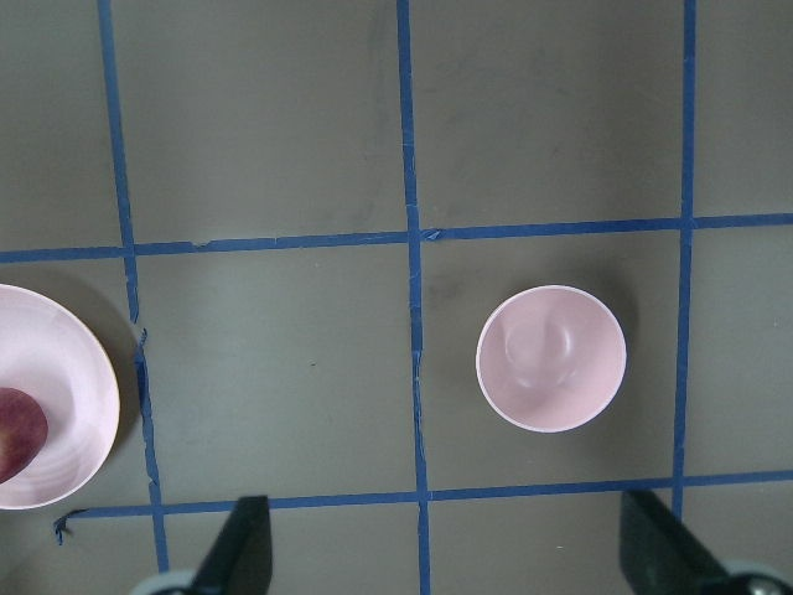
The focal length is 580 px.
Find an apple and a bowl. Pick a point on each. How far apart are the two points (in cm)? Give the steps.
Apple: at (22, 422), depth ≈ 46.8 cm
Bowl: at (552, 353), depth ≈ 50.8 cm
Difference in the image plane ≈ 44.6 cm
Depth difference = 50.8 − 46.8 = 4.0 cm
Total distance = √(difference in the image plane² + depth difference²) = √(44.6² + 4.0²) = 44.8 cm
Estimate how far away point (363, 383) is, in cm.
51.0
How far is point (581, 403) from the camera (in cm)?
47.7
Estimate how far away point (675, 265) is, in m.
0.50
